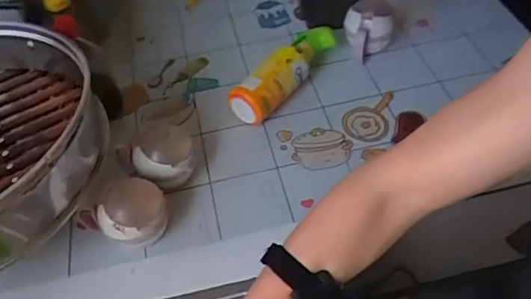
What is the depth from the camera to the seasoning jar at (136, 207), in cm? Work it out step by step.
Edge pixels: (94, 213), (169, 213)
True size parallel to the image plane ≈ 9.5 cm
Size in pixels = 169 − 94 = 75 px
Focal length ≈ 490 px
Distance = focal length × true size ÷ size in pixels = 490 × 9.5 ÷ 75 = 62.1 cm
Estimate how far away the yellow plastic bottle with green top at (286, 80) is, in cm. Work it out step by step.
Edge pixels: (236, 115), (330, 28)
True size parallel to the image plane ≈ 21.0 cm
Size in pixels = √((330 − 236)² + (115 − 28)²) = 128 px
Distance = focal length × true size ÷ size in pixels = 490 × 21.0 ÷ 128 = 80.4 cm
